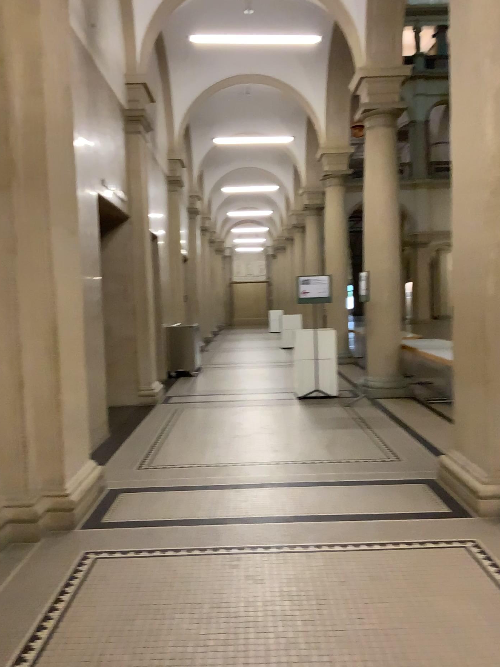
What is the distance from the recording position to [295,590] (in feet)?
9.52

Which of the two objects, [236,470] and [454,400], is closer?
[454,400]

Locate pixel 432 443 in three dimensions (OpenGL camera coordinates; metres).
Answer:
(1.54, -0.93, -4.84)

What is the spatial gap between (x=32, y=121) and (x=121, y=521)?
2732mm

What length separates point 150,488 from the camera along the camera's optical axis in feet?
14.8

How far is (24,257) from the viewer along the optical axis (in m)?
3.74

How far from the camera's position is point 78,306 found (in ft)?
13.5

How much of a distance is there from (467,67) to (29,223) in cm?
310

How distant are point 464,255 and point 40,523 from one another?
3.38 meters

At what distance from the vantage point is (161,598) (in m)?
2.87

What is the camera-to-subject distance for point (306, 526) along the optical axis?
369cm

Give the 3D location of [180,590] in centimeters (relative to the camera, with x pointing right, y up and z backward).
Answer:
(-36, -132, -294)

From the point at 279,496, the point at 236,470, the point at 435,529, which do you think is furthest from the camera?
the point at 236,470

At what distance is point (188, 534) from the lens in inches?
143

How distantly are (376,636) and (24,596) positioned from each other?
1.76 meters

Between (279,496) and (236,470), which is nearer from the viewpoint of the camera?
(279,496)

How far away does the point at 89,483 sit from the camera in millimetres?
4312

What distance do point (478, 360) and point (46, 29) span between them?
3.66 metres

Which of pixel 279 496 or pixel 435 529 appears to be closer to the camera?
pixel 435 529

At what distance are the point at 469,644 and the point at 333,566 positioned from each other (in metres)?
0.85

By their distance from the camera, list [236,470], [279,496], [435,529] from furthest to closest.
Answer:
[236,470]
[279,496]
[435,529]

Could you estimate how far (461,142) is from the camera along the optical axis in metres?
3.87

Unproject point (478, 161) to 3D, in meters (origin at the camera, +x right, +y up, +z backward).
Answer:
(1.53, 1.15, -3.83)
